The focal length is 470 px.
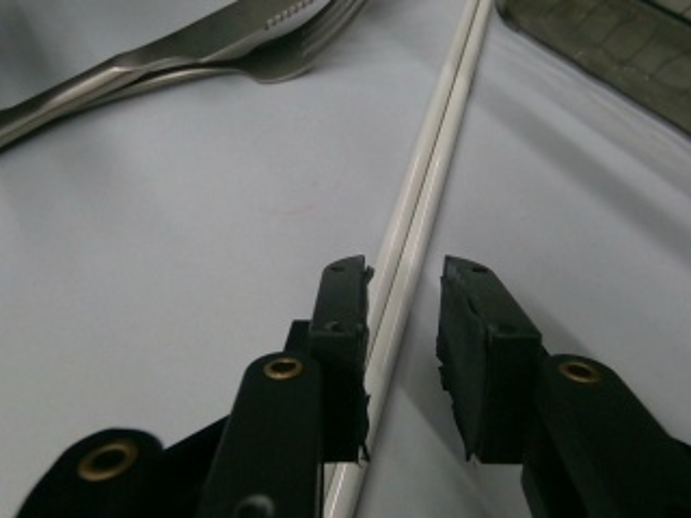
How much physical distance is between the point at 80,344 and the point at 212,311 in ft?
0.15

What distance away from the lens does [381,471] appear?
11.7 cm

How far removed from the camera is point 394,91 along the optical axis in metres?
0.16

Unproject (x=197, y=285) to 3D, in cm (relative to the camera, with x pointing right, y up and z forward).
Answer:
(-4.7, -0.9, 15.0)

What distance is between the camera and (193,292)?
0.15 meters

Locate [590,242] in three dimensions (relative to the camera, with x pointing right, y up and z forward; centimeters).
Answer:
(6.8, 0.4, 12.7)

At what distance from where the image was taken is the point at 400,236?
14.1 cm

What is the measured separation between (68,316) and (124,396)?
1.48 inches

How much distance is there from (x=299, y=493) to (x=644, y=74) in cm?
14.3

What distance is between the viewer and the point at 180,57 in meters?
0.18

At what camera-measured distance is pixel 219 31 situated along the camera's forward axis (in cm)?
17.5

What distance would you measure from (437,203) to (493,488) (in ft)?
0.26

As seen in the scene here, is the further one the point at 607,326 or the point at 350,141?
the point at 350,141

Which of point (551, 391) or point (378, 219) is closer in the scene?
point (551, 391)

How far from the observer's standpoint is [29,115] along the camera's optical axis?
7.37 inches

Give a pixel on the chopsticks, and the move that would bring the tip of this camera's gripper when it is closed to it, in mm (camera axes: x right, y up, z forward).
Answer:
(439, 130), offset (20, 49, 41)

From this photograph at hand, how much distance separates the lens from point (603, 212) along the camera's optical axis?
0.13 m

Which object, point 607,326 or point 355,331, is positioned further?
point 607,326
